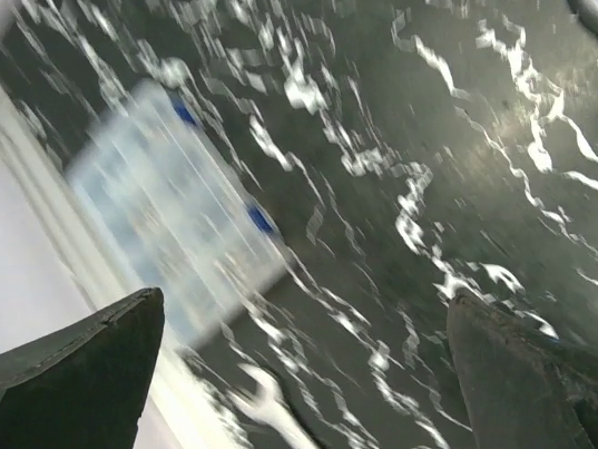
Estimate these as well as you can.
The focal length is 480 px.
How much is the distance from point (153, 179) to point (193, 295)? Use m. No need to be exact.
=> 0.11 meters or so.
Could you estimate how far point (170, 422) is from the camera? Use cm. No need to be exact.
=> The depth is 48 centimeters.
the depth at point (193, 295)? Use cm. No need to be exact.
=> 41 centimeters, roughly.
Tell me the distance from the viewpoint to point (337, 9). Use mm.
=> It's roughly 400 millimeters from the lens.
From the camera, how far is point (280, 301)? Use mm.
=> 421 millimeters or so.
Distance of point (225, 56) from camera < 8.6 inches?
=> no
